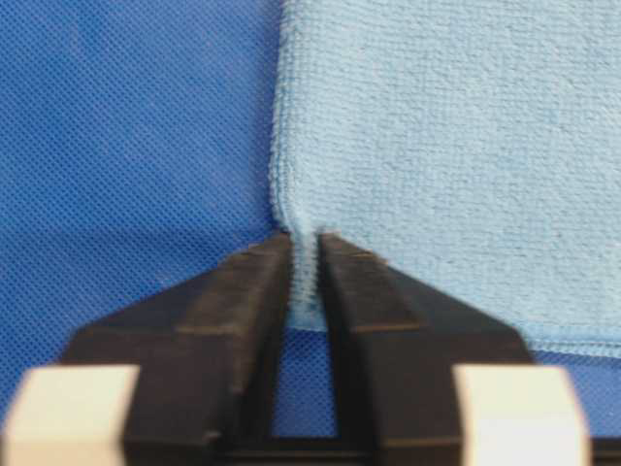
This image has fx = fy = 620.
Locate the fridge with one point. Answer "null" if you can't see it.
null

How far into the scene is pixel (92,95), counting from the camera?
Roughly 15.7 cm from the viewpoint.

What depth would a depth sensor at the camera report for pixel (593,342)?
Estimated at 15.8 cm.

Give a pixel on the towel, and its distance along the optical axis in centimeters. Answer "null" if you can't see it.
(457,146), 16.0 cm

